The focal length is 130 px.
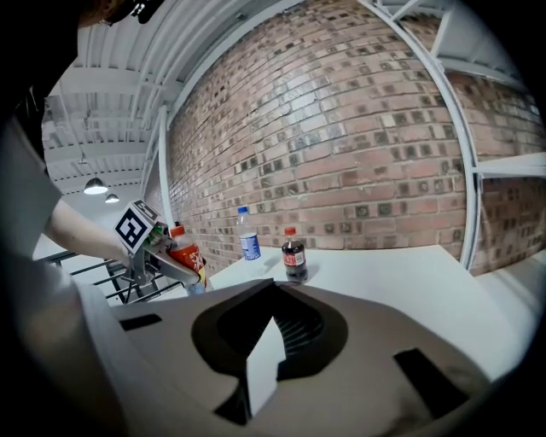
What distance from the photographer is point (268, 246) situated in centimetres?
68.8

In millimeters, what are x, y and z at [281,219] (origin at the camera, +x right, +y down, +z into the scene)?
(41, 24, 611)

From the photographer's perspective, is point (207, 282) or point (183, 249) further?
point (207, 282)

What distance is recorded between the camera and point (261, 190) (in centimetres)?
64.5

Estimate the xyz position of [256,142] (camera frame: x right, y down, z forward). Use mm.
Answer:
(-87, -374, 611)

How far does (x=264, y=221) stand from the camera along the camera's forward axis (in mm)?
671

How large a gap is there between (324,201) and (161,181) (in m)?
1.686

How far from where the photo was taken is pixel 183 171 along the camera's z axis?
3.827 feet

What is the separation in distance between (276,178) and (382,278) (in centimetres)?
54.3

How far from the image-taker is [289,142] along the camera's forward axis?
51.7cm

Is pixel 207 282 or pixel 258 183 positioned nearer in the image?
pixel 207 282

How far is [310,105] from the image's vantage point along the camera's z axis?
1.417 ft

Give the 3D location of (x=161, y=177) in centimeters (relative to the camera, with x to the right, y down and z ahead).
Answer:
(-129.9, -43.7, 119.4)

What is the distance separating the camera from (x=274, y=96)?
0.503m

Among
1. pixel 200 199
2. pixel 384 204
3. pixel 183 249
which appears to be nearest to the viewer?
pixel 183 249

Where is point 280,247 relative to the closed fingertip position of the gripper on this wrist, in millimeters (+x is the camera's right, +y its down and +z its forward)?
(43, 117, 539)

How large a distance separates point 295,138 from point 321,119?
0.132 meters

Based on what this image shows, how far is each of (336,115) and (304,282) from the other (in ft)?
1.954

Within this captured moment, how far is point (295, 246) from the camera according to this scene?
322 mm

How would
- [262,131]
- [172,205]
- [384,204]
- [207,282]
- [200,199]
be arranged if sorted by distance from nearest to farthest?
[207,282]
[384,204]
[262,131]
[200,199]
[172,205]

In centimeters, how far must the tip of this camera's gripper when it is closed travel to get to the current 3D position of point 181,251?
21.2

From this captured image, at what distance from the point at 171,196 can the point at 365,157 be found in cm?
213.8

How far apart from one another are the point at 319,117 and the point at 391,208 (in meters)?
0.437

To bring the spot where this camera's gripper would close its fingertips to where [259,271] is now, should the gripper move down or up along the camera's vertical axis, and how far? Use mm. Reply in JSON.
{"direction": "down", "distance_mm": 144}

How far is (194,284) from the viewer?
0.222 metres

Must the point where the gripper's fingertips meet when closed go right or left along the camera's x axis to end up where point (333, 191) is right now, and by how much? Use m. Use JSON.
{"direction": "right", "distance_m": 0.235}
